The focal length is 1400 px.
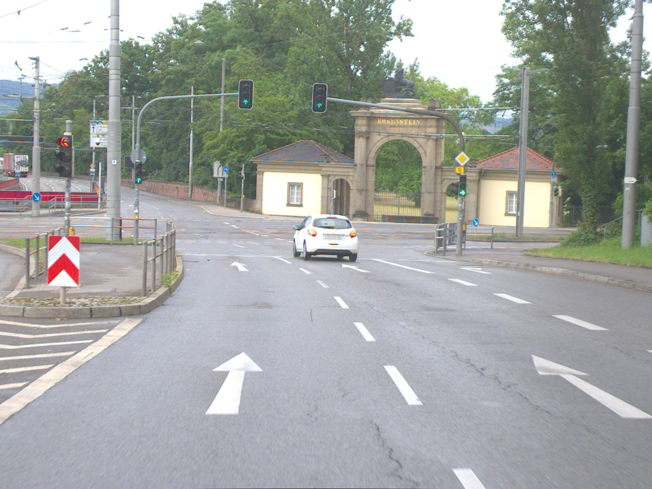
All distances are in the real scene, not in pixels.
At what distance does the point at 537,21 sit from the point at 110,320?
38.1m

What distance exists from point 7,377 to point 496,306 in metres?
12.8

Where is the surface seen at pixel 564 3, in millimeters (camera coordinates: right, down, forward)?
(9618, -9649, 56377)

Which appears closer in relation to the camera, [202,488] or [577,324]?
[202,488]

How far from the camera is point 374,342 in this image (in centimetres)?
1755

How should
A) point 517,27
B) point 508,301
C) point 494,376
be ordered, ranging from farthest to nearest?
1. point 517,27
2. point 508,301
3. point 494,376

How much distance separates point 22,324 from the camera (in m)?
19.3

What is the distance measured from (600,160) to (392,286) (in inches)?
1109

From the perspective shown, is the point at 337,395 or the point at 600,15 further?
the point at 600,15

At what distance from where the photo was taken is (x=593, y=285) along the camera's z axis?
31.9 metres

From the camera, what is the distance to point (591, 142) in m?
56.1

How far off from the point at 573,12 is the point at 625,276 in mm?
25453

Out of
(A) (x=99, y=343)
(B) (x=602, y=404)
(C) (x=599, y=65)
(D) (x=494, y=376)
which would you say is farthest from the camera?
(C) (x=599, y=65)

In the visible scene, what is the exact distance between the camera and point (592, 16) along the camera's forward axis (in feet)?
183

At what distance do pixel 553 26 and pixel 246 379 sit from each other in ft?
155

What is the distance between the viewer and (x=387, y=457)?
9.15 metres

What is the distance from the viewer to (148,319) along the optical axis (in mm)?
20522

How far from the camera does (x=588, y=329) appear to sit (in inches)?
783

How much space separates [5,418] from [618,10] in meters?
46.9

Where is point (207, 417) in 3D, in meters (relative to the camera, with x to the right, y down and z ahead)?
(-0.92, 1.34, 10.81)

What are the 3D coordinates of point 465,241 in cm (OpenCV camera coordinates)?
(588, -15, 5919)

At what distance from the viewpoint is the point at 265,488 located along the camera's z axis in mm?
7998

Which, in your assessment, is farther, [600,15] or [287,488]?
[600,15]
